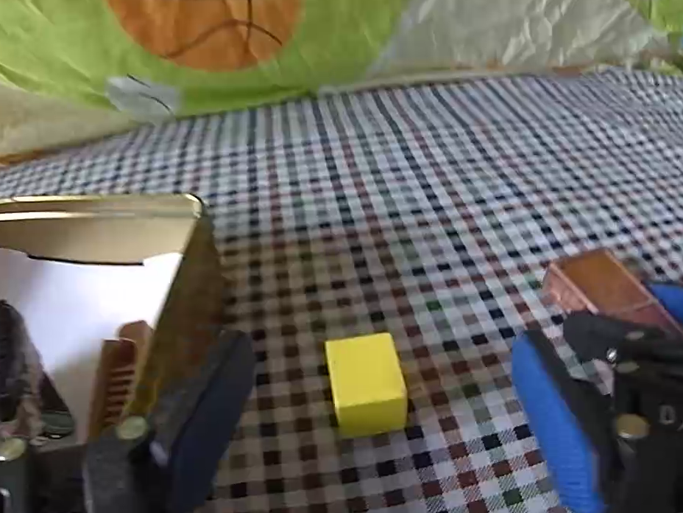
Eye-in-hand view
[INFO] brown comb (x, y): column 118, row 366
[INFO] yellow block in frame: True.
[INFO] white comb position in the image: No white comb visible.
